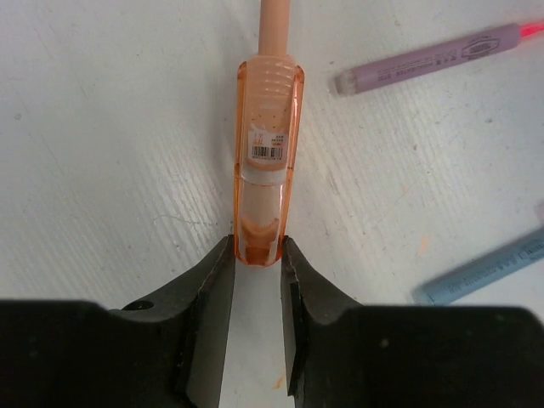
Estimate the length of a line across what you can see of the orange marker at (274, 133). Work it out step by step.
Real size ≈ 2.5 cm
Endpoints: (236, 132), (298, 134)
Apparent size = √((298 − 236)² + (134 − 132)²) = 62 px
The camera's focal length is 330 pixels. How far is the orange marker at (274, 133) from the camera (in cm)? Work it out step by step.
Depth = focal length × real size / apparent size = 330 × 2.5 / 62 = 13.3 cm
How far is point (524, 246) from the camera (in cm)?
16.6
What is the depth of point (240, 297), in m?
0.171
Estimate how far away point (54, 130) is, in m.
0.154
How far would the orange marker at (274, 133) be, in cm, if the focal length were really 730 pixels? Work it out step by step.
Depth = focal length × real size / apparent size = 730 × 2.5 / 62 = 29.4 cm
